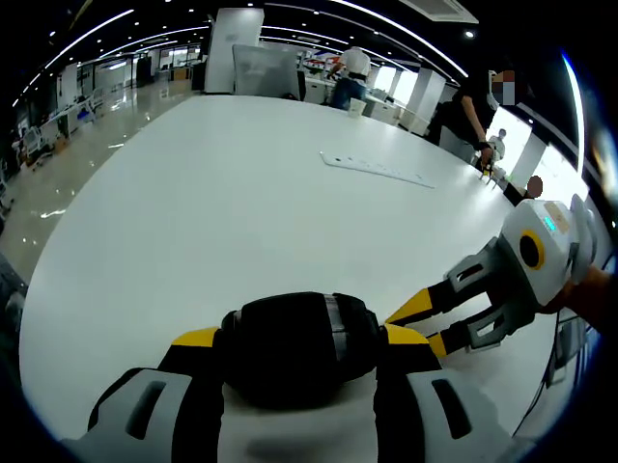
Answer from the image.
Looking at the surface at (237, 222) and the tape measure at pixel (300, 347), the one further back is the surface at (237, 222).
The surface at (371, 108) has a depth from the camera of 264.6 centimetres.
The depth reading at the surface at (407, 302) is 15.7 centimetres.
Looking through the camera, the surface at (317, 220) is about 25.3 centimetres away.
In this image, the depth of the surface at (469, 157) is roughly 103.3 centimetres.
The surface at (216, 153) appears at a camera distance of 32.8 centimetres.
